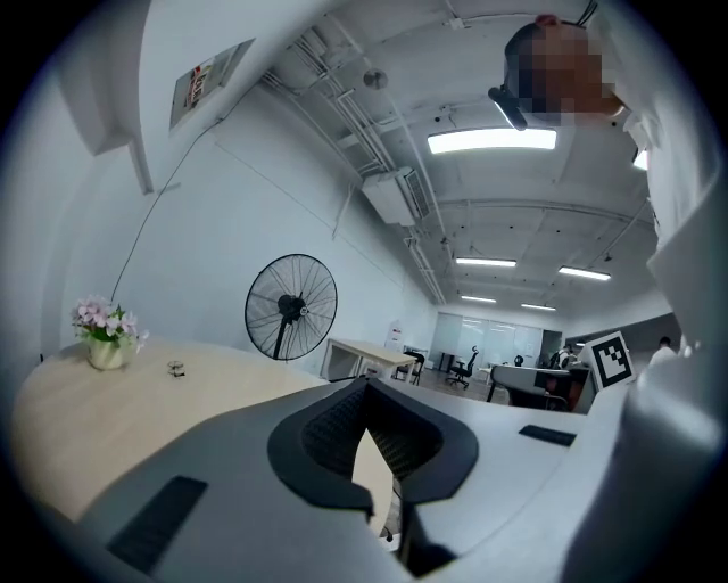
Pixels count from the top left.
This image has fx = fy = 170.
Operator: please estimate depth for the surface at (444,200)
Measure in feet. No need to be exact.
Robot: 9 ft.
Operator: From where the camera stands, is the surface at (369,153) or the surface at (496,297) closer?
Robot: The surface at (369,153).
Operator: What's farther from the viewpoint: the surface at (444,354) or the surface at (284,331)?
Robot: The surface at (444,354).
